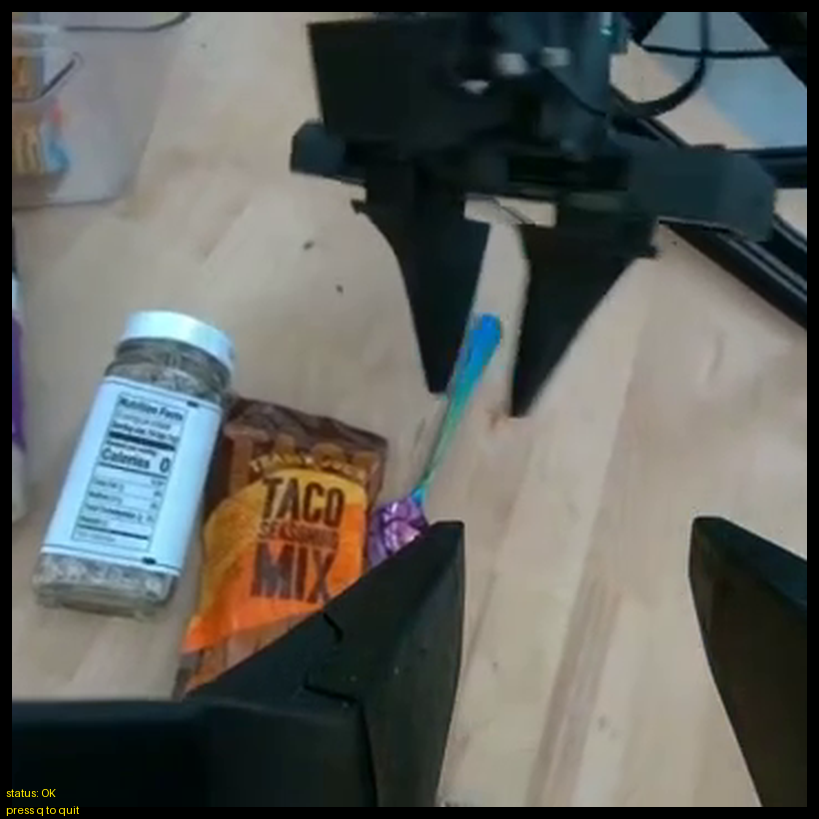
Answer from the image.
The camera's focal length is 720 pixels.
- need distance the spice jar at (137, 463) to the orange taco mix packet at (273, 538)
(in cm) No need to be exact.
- 6cm
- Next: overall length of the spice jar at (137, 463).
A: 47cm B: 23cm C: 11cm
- C: 11cm
